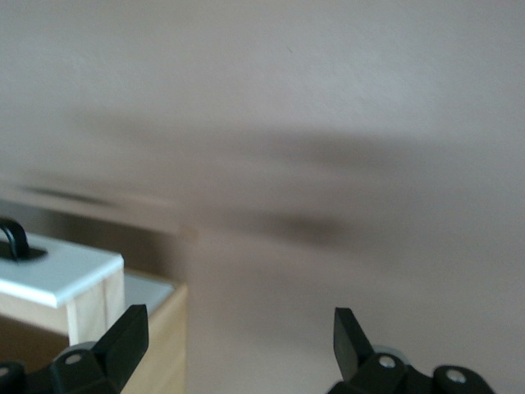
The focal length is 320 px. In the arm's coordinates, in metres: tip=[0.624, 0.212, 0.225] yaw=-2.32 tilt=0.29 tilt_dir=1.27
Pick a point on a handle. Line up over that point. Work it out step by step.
Handle: pixel (19, 248)
Spot straight below the gripper: (303, 203)
Gap right in the image ≈ -0.242 m
Gap up in the image ≈ -0.015 m
Image right, in the arm's axes = (cos(yaw), sin(yaw)) = (cos(-2.32), sin(-2.32)) = (-0.681, -0.732)
Image up, in the arm's axes = (-sin(yaw), cos(yaw)) = (0.732, -0.681)
Move = gap right × image right + gap up × image up = -0.242 × (-0.681, -0.732) + (-0.015) × (0.732, -0.681) = (0.154, 0.187) m
Target = tip + move = (0.624, 0.212) + (0.154, 0.187) = (0.778, 0.399) m
Distance to move = √(0.154² + 0.187²) = 0.242 m
Lined up to begin with (within 0.02 m)? 0.242 ≥ 0.02, so no
